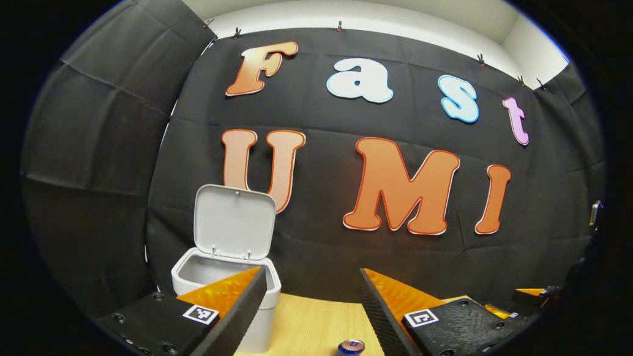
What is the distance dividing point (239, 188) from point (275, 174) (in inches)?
6.78

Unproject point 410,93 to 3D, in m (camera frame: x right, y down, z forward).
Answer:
(0.360, -0.363, 0.623)

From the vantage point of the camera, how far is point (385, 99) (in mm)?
644

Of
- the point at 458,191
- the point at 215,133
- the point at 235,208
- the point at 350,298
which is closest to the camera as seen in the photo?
the point at 235,208

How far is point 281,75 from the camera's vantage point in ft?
2.418

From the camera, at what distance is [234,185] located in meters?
0.709

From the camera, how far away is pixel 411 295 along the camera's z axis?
90mm

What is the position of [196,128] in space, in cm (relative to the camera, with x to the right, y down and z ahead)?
(-53.0, -24.6, 72.4)

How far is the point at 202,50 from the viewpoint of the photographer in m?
0.753

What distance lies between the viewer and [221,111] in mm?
756

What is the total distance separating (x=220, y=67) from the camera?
790mm

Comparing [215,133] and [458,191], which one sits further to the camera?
[215,133]

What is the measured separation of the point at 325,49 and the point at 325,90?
0.289m

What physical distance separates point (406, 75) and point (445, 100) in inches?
7.71

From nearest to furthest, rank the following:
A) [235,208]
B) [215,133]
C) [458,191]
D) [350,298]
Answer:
[235,208] → [458,191] → [350,298] → [215,133]

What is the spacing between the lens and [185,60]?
2.171 feet

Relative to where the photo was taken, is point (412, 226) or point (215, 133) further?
point (215, 133)

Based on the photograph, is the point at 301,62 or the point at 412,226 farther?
the point at 301,62

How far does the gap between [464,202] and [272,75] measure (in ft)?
3.159

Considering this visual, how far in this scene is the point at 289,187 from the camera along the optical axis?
0.643 m

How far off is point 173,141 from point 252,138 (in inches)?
15.09

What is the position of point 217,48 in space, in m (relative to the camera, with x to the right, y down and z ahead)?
(-0.579, -0.869, 0.800)

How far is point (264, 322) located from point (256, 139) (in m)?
0.664
